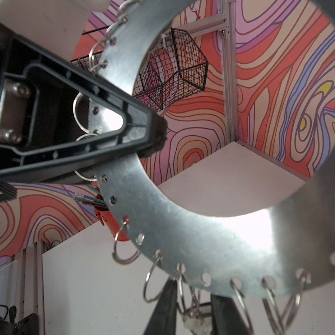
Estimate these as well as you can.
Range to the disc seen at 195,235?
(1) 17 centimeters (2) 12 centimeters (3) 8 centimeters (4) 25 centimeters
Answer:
(3)
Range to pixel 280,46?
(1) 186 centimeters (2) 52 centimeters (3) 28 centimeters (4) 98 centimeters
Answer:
(2)
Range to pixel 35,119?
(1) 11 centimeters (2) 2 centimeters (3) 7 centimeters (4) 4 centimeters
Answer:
(1)
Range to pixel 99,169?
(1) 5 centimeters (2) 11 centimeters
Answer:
(2)
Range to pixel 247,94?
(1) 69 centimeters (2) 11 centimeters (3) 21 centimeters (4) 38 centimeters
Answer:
(1)
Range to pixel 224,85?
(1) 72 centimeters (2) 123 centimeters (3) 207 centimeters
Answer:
(1)
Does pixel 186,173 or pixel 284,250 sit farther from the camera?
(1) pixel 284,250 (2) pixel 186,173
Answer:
(2)
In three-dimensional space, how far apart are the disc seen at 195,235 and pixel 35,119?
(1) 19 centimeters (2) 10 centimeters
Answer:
(2)
